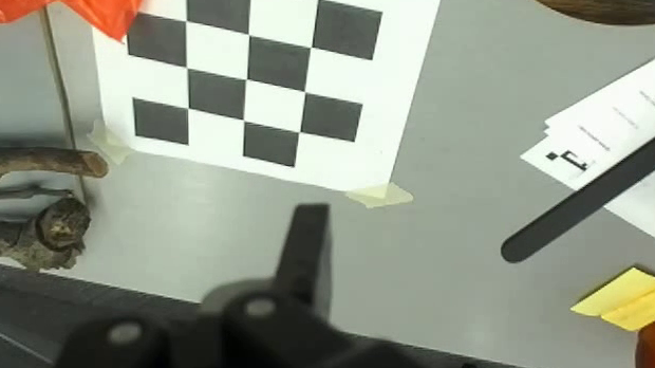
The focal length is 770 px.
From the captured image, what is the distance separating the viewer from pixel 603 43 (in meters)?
0.45

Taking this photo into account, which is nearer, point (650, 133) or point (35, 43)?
point (650, 133)

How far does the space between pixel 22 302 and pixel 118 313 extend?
0.30m

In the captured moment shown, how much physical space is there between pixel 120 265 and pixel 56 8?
304 mm

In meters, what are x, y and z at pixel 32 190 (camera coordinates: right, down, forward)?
(-0.238, 0.004, 0.650)

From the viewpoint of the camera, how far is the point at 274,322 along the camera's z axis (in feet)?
0.38

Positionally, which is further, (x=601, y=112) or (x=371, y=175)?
(x=371, y=175)

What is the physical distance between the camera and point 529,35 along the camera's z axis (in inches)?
17.87

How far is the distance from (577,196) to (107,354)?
0.19 m

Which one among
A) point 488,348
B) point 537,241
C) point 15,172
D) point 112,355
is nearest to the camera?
point 112,355

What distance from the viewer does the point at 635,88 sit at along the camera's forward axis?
469mm

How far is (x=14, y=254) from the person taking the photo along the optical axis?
682mm

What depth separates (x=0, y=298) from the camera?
250.0 centimetres

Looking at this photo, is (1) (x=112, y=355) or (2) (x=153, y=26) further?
(2) (x=153, y=26)

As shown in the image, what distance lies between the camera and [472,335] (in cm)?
73.8

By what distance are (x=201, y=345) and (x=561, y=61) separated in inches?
15.59

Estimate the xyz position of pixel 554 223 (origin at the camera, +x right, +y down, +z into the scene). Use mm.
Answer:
(78, 14, 263)

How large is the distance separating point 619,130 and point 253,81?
0.811 feet

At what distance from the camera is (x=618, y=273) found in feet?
2.03

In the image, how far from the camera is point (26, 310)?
252.9 centimetres

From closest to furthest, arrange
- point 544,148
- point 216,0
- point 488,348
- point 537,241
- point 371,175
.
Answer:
1. point 537,241
2. point 216,0
3. point 544,148
4. point 371,175
5. point 488,348

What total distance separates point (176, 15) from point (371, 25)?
125 mm

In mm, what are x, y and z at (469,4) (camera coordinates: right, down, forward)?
(84, -106, 446)
